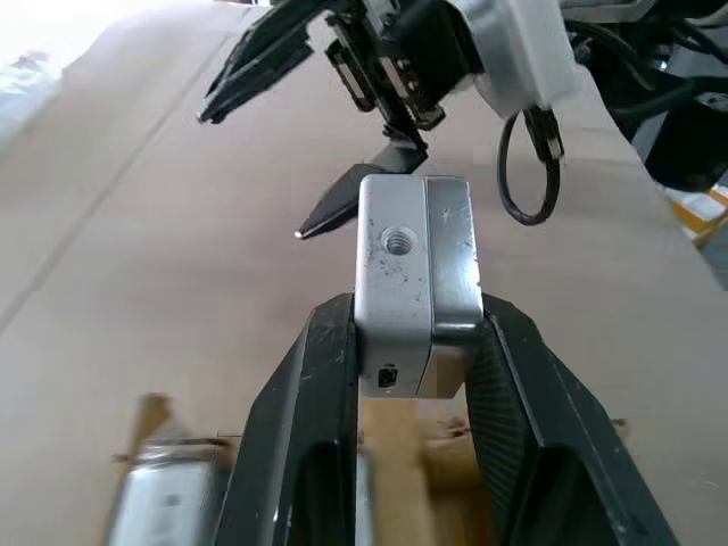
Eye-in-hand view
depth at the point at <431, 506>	15 centimeters
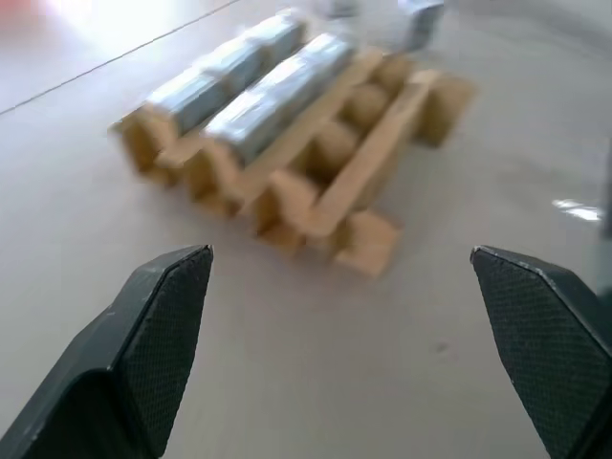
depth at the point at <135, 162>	22 centimeters
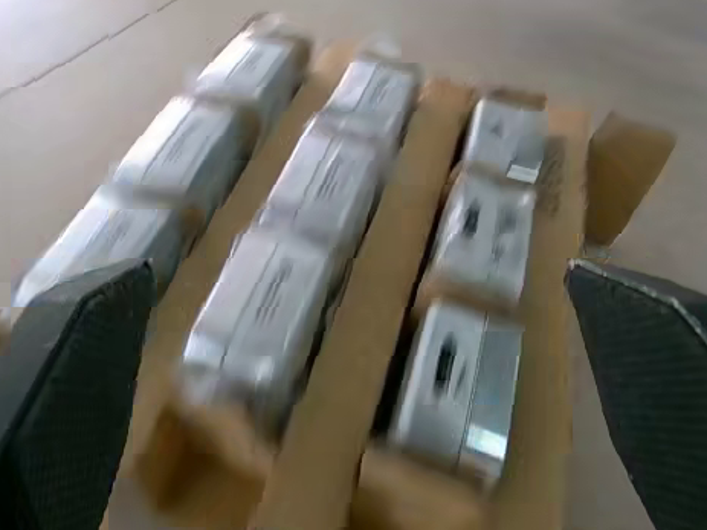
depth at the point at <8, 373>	6 centimeters
